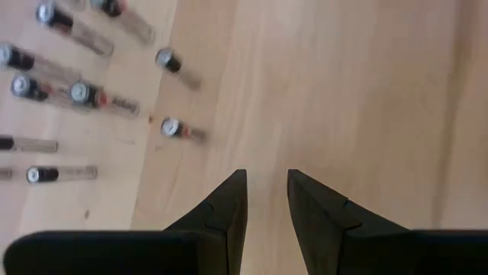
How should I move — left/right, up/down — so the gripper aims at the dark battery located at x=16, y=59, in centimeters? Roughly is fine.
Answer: left by 15 / up by 5
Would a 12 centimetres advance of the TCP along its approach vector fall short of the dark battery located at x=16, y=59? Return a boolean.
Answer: False
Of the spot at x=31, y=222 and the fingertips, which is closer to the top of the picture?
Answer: The fingertips
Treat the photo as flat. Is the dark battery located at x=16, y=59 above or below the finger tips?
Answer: Above
